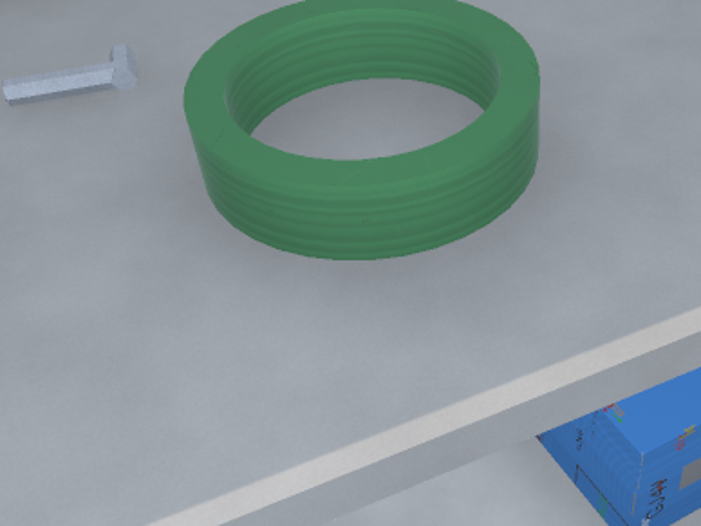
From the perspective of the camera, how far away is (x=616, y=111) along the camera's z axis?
11.82 inches

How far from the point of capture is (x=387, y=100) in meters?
0.317

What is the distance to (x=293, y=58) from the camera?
1.032ft

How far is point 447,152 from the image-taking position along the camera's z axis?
0.829 feet

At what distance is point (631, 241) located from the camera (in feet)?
0.841

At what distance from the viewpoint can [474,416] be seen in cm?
21.9
